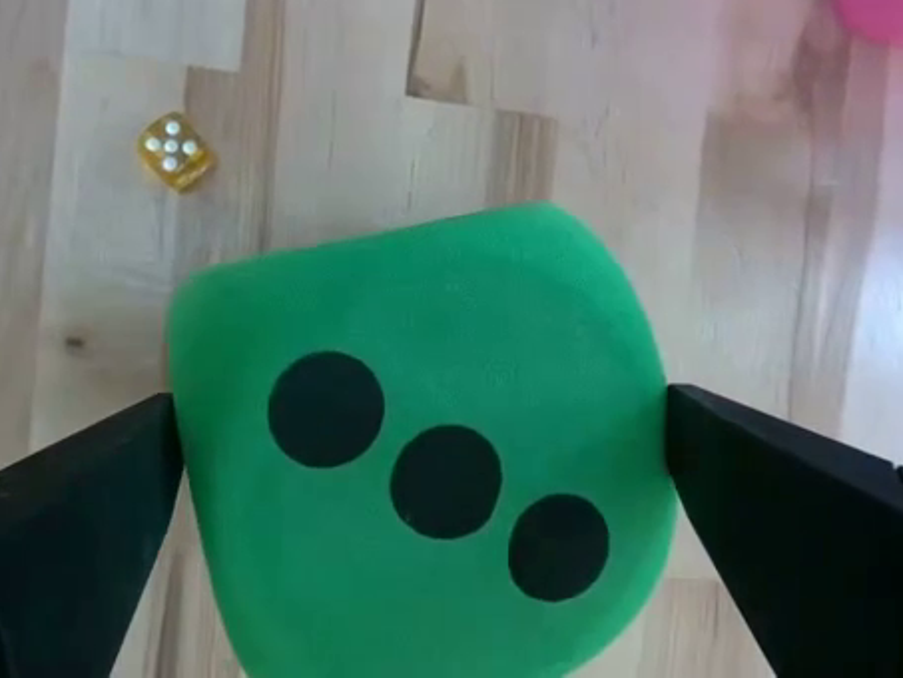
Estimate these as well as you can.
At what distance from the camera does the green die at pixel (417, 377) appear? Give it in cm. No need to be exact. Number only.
10

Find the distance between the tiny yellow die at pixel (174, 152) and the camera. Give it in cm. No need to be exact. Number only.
16

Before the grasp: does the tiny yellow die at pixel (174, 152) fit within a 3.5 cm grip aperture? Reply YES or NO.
YES.

